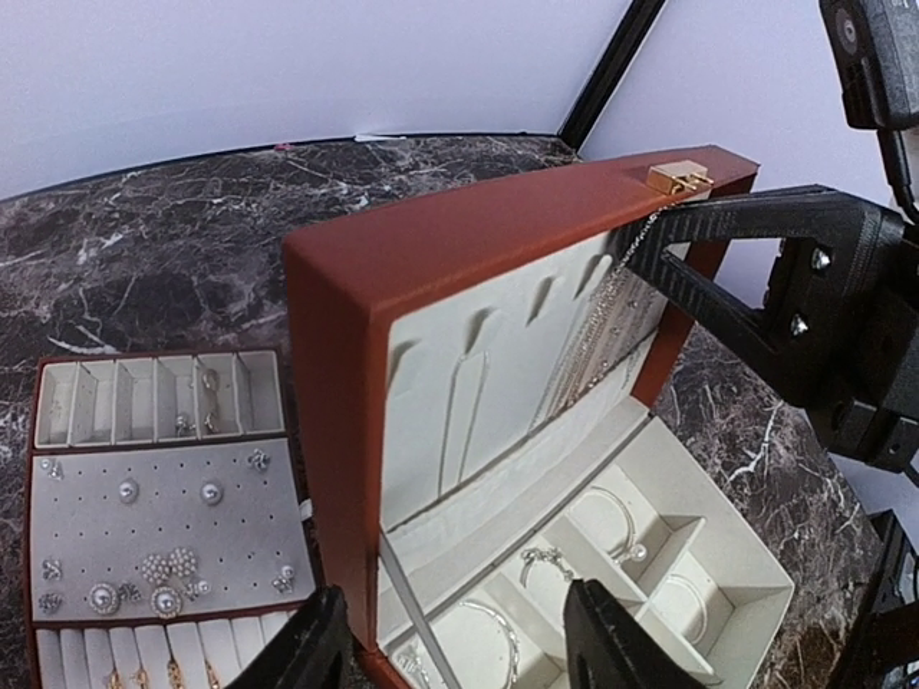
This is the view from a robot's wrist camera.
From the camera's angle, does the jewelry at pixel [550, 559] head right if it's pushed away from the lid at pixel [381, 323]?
yes
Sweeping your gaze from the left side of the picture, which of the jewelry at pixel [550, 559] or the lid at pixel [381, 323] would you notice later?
the jewelry
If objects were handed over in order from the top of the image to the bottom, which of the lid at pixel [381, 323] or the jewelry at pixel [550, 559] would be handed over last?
the jewelry
